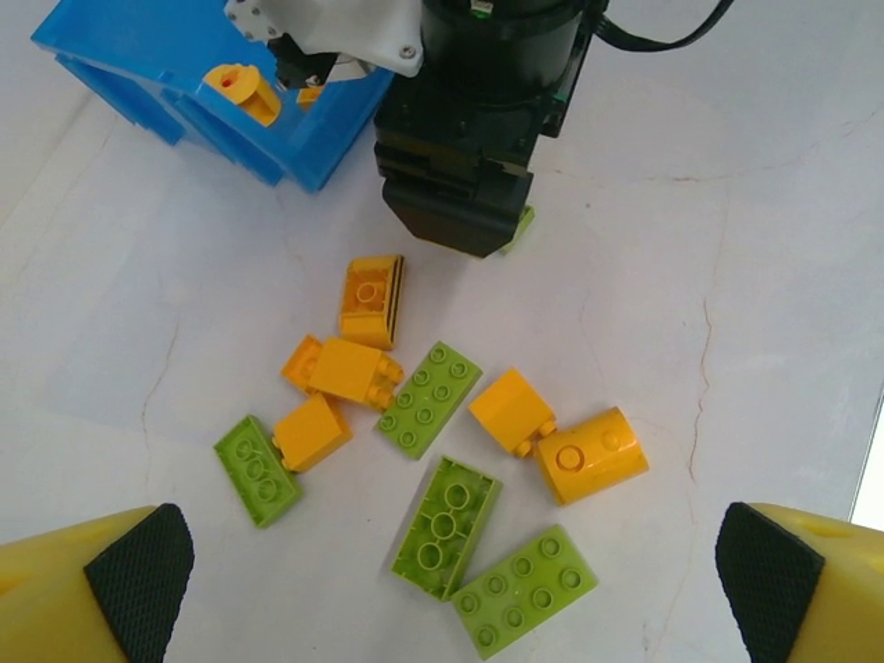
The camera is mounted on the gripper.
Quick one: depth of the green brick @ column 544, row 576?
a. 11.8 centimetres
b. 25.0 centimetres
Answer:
b
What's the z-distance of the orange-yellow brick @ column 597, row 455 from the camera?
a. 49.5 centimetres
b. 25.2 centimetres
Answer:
b
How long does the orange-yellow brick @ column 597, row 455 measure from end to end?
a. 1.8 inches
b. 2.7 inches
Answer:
a
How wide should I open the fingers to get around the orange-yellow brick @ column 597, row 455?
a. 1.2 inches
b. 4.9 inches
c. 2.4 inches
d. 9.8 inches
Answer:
a
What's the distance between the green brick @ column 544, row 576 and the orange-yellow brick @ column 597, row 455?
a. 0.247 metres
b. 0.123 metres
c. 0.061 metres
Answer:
c
